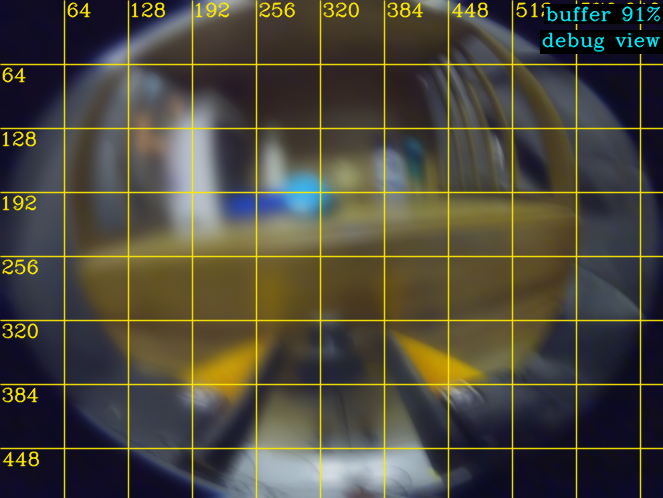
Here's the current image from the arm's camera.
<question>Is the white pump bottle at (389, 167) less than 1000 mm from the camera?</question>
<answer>yes</answer>
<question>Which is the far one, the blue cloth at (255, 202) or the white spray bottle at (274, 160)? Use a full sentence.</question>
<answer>For the blue cloth at (255, 202) versus the white spray bottle at (274, 160), the deeper object is the white spray bottle.</answer>
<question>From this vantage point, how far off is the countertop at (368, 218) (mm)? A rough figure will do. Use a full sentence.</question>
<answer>Looking through the camera, the countertop at (368, 218) is about 127 mm away.</answer>
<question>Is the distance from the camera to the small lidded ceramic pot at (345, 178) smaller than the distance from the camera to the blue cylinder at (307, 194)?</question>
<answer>no</answer>
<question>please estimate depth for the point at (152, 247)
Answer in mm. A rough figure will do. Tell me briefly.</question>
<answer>The point at (152, 247) is at a depth of 125 mm.</answer>
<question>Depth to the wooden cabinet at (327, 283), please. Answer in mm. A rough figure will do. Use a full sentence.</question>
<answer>The estimated depth of the wooden cabinet at (327, 283) from the camera is 128 mm.</answer>
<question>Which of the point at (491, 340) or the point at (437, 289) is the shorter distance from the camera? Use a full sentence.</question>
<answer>Between the point at (491, 340) and the point at (437, 289), the one that comes first in depth is the point at (437, 289).</answer>
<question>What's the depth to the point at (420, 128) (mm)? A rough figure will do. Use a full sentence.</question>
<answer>The point at (420, 128) has a depth from the camera of 414 mm.</answer>
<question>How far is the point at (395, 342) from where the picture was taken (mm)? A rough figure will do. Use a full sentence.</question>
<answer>The point at (395, 342) has a depth from the camera of 127 mm.</answer>
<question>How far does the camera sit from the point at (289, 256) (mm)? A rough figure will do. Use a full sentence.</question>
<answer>From where the picture was taken, the point at (289, 256) is about 121 mm away.</answer>
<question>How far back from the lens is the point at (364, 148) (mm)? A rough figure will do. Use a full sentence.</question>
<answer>The z-distance from the camera to the point at (364, 148) is 431 mm.</answer>
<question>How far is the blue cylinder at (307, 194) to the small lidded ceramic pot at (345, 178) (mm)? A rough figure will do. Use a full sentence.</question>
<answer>The actual distance between the blue cylinder at (307, 194) and the small lidded ceramic pot at (345, 178) is close to 250 mm.</answer>
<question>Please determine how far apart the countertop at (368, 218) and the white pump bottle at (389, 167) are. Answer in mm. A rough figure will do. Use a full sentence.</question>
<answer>Measured in 3D, the distance from the countertop at (368, 218) to the white pump bottle at (389, 167) is 338 mm.</answer>
